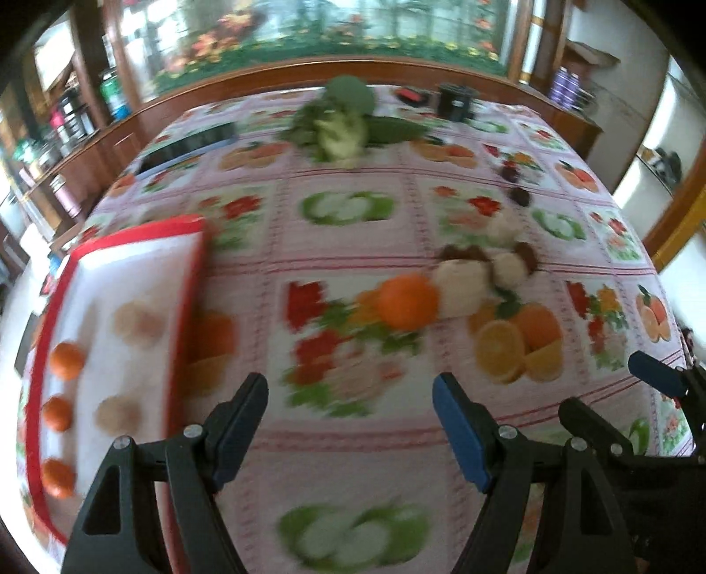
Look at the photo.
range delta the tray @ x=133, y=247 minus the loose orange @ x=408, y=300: 4.8 cm
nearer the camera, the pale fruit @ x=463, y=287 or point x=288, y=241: the pale fruit @ x=463, y=287
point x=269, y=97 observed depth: 39.0 cm
